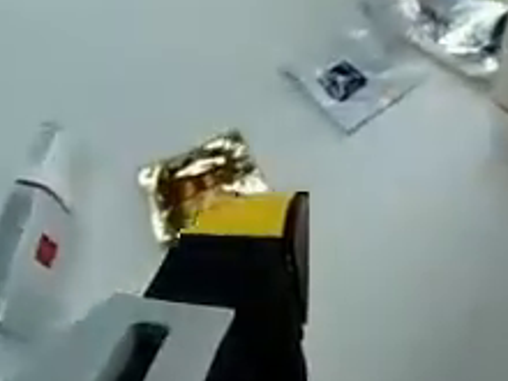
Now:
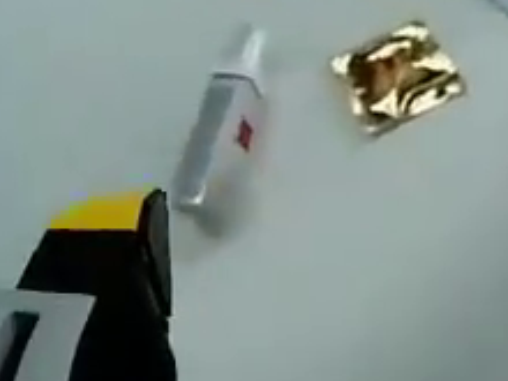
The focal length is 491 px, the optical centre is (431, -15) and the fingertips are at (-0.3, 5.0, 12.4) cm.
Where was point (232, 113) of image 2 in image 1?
[31, 227]
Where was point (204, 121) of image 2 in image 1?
[4, 233]
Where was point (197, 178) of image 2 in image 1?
out of view
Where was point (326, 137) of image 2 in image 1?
[131, 259]
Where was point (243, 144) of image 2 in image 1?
[44, 261]
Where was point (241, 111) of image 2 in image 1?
[40, 226]
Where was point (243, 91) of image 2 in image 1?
[43, 203]
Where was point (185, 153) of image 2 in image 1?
out of view
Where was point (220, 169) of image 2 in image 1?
[21, 286]
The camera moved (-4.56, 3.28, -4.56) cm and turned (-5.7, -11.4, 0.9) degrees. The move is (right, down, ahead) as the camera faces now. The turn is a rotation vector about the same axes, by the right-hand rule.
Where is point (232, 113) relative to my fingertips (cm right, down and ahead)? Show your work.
Match in image 1: (31, 227)
Lens distortion: too large to triangulate
Estimated depth ≈ 24.2 cm
Right of the camera ≈ -10.7 cm
Down from the camera ≈ 6.9 cm
Offset = (right, down, depth) − fingertips = (-10.7, 6.9, 24.2) − (-0.3, 5.0, 12.4) = (-10.4, 1.9, 11.8) cm
Would closing now pinch that exact spot? no
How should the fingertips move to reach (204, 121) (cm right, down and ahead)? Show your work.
Match in image 1: (4, 233)
Lens distortion: too large to triangulate
Estimated depth ≈ 23.6 cm
Right of the camera ≈ -12.2 cm
Down from the camera ≈ 7.3 cm
Offset = (right, down, depth) − fingertips = (-12.2, 7.3, 23.6) − (-0.3, 5.0, 12.4) = (-11.9, 2.3, 11.2) cm
Would closing now pinch that exact spot? no
